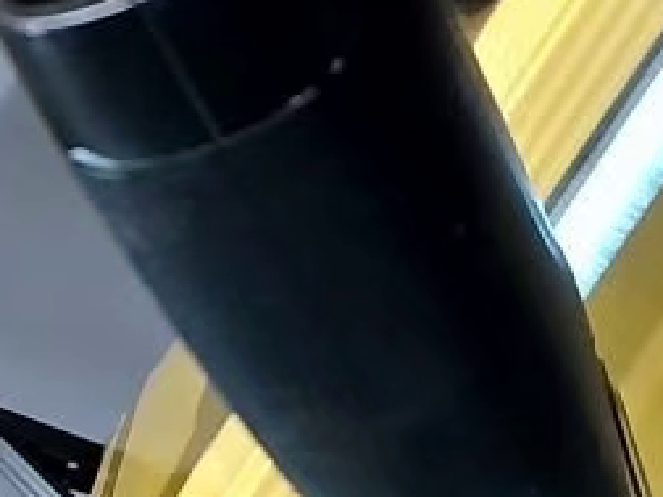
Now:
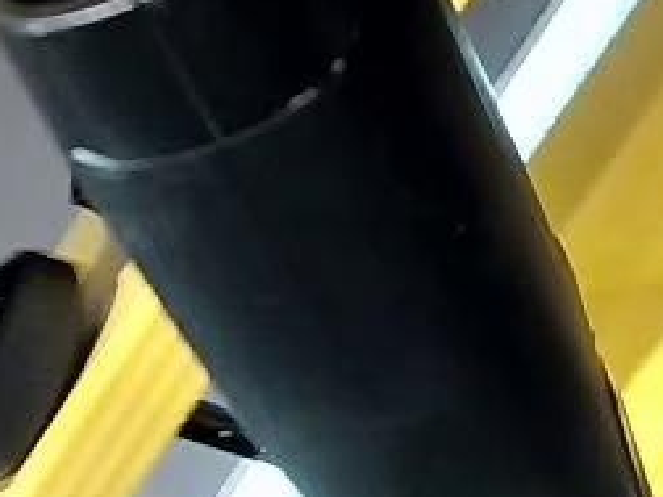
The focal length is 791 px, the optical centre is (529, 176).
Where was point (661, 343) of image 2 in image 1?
out of view
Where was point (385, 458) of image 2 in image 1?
on the gripper
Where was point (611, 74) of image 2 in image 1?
out of view
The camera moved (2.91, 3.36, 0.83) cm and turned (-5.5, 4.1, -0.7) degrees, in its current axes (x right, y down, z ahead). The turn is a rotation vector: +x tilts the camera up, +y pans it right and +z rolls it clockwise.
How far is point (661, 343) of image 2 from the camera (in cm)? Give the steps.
Same point in image 1: out of view, so can't triangulate
Estimated depth ≈ 63.0 cm
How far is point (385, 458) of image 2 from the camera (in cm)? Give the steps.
Same point in image 1: it moves with the camera, so can't triangulate
Estimated depth ≈ 8.1 cm
